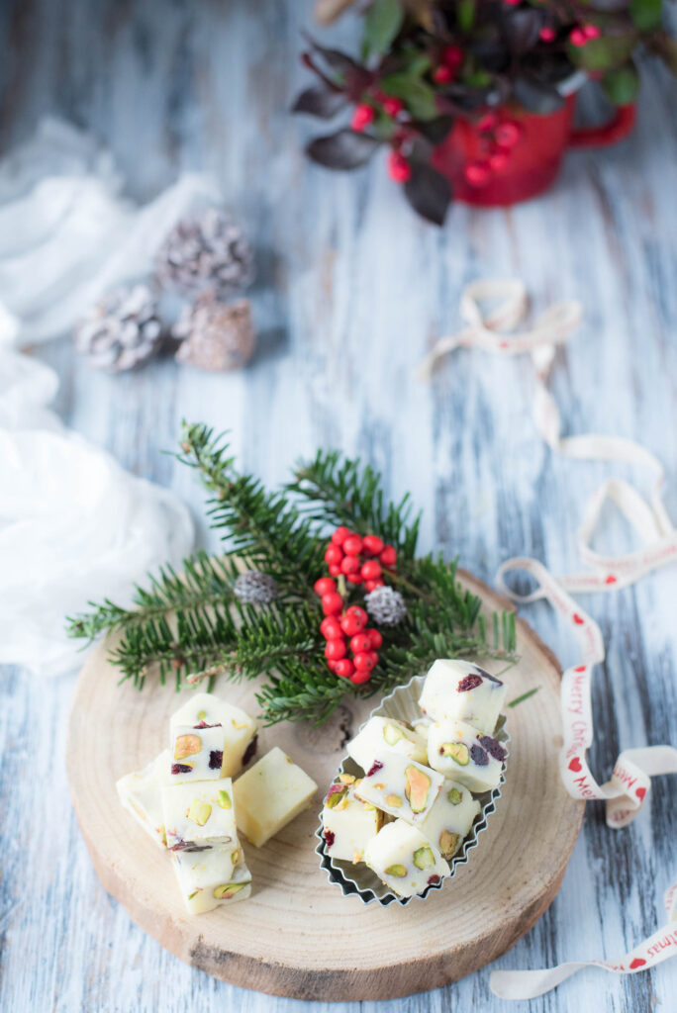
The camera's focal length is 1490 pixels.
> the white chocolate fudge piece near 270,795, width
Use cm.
around 2.7 cm
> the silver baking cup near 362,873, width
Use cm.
around 5.7 cm
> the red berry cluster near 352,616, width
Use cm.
around 2.6 cm
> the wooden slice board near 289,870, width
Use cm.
around 18.7 cm
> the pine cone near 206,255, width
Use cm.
around 5.2 cm
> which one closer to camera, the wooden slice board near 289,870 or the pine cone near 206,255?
the wooden slice board
